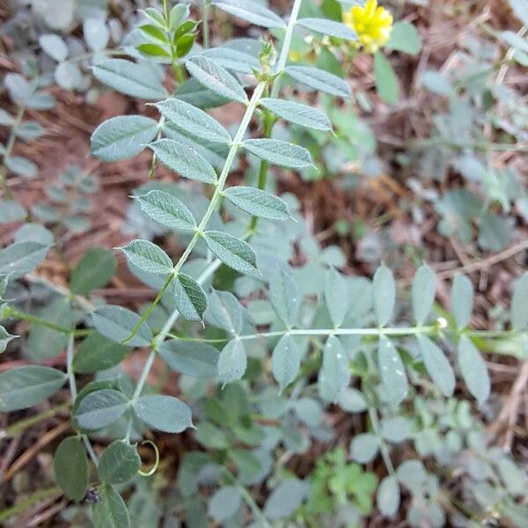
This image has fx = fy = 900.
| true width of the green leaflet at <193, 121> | 5 millimeters |
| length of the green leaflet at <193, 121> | 16 millimeters |
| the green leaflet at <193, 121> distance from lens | 179 millimeters |
